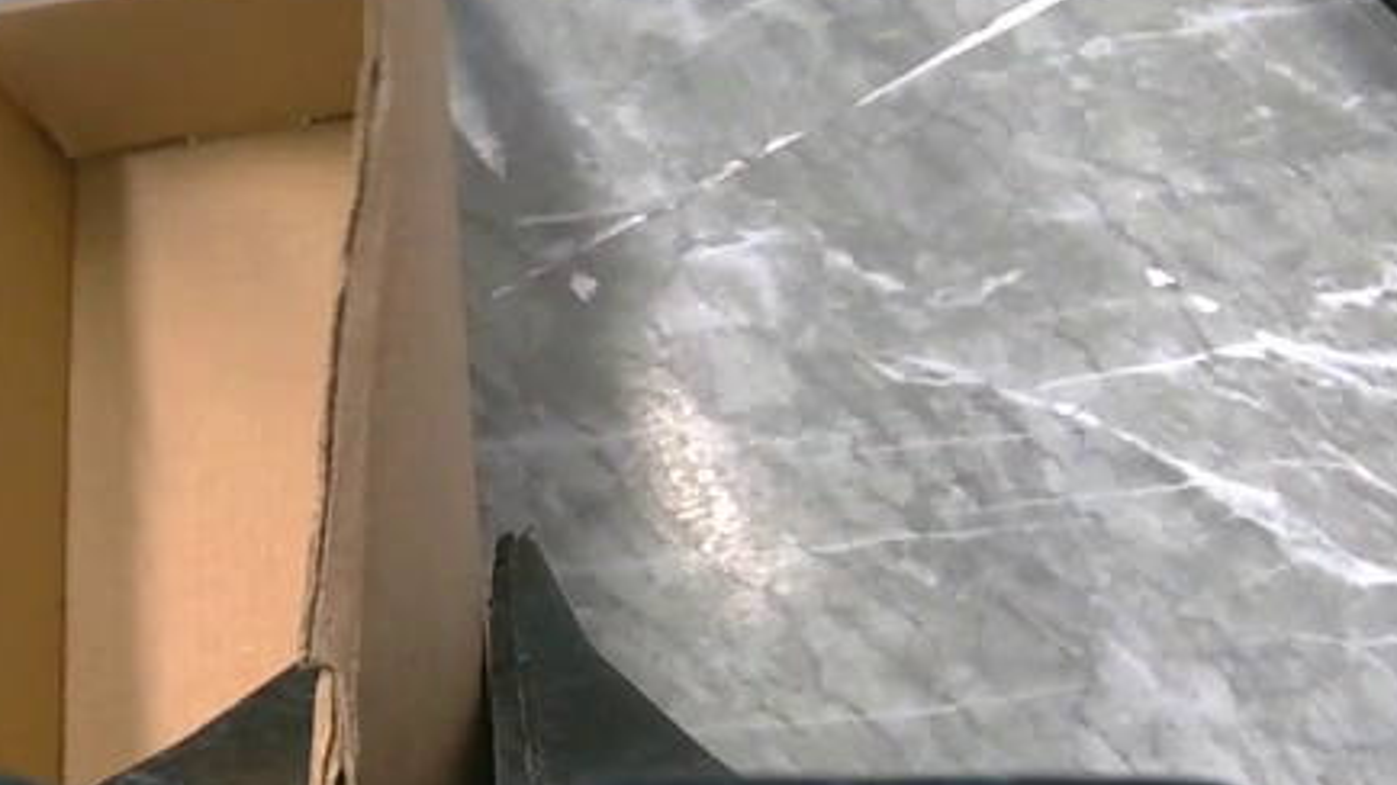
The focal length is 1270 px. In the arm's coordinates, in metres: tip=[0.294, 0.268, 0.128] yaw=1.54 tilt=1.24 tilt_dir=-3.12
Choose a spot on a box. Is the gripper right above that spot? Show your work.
Box: pixel (204, 487)
Going straight down, the gripper lands at: (590, 699)
Offset right in the picture ≈ -0.082 m
Offset up in the picture ≈ 0.045 m
Picture right, in the arm's axes = (cos(yaw), sin(yaw)) = (cos(1.54), sin(1.54)) = (0.031, 1.000)
Picture up, in the arm's axes = (-sin(yaw), cos(yaw)) = (-1.000, 0.031)
Move = offset right × picture right + offset up × picture up = -0.082 × (0.031, 1.000) + 0.045 × (-1.000, 0.031) = (-0.048, -0.081) m
New position = tip + move = (0.294, 0.268) + (-0.048, -0.081) = (0.246, 0.187) m
Distance to move = √((-0.048)² + (-0.081)²) = 0.094 m
Lined up (within 0.02 m)? 0.094 ≥ 0.02, so no
